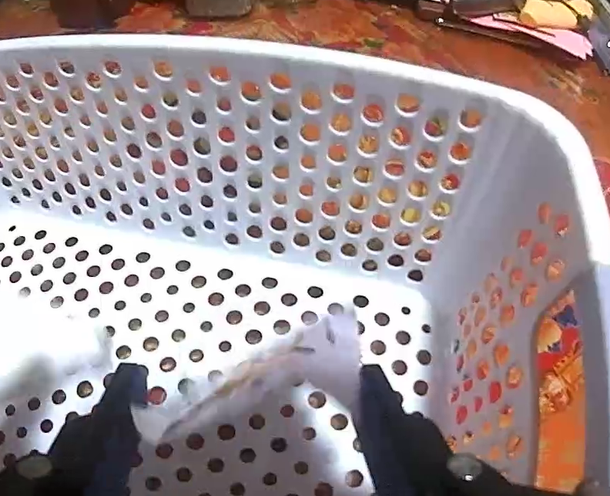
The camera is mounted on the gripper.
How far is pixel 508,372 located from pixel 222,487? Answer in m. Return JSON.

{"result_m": 0.118}

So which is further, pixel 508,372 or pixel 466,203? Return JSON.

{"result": "pixel 466,203"}

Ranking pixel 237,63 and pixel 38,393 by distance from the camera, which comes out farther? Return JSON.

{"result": "pixel 38,393"}

